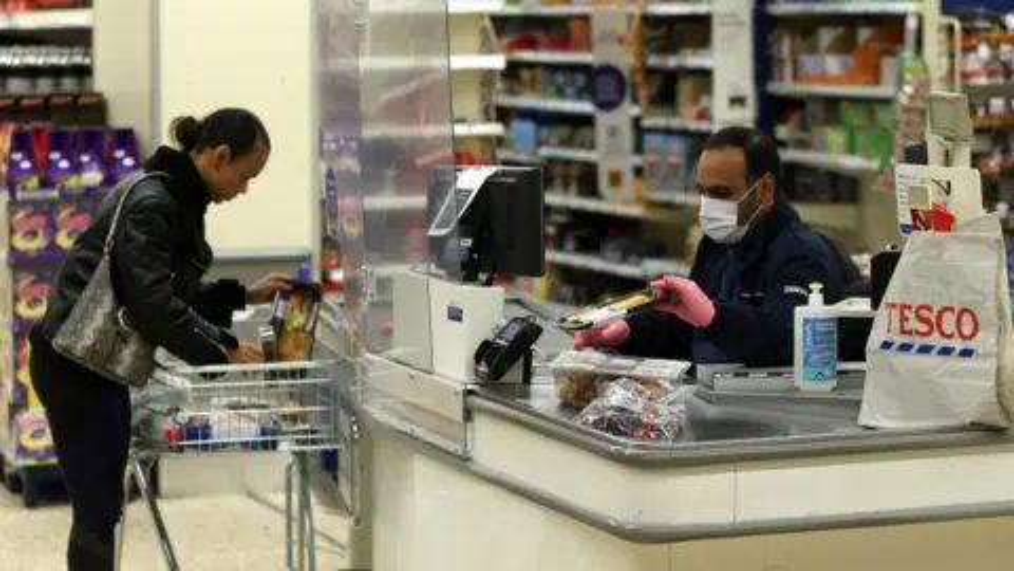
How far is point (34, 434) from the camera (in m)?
7.50
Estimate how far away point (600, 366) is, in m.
4.15
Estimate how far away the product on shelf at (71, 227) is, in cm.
738.7
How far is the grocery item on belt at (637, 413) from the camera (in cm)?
389.3
